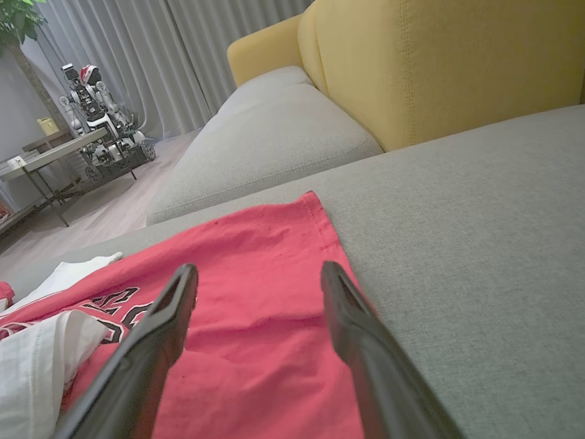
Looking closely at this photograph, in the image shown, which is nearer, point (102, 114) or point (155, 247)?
point (155, 247)

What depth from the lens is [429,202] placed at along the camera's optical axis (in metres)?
0.31

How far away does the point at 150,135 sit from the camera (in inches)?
134.89

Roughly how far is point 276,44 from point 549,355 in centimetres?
254.3

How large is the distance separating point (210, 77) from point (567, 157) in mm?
3369

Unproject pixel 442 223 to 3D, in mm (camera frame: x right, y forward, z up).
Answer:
(126, 278, -4)

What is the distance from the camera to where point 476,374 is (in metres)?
0.17

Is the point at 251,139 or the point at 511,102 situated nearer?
the point at 511,102

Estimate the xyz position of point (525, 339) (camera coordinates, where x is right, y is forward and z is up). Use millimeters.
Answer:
(128, 183, -66)

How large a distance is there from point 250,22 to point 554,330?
135.89 inches

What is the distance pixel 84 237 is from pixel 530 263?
1.91 meters

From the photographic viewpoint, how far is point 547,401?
15.7 cm

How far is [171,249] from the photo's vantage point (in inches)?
12.11

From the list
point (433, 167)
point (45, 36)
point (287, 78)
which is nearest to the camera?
point (433, 167)

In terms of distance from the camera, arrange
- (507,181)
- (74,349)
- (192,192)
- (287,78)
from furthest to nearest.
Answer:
1. (287,78)
2. (192,192)
3. (507,181)
4. (74,349)

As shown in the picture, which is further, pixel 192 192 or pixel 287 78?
pixel 287 78

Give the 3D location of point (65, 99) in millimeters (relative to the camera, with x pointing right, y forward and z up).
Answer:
(-1824, 2271, 970)

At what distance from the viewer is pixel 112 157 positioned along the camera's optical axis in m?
2.55

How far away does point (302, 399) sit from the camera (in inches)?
6.60

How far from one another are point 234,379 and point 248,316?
46mm

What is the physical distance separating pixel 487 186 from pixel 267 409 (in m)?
0.27

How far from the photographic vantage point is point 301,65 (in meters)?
2.35

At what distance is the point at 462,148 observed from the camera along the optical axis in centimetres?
39.1
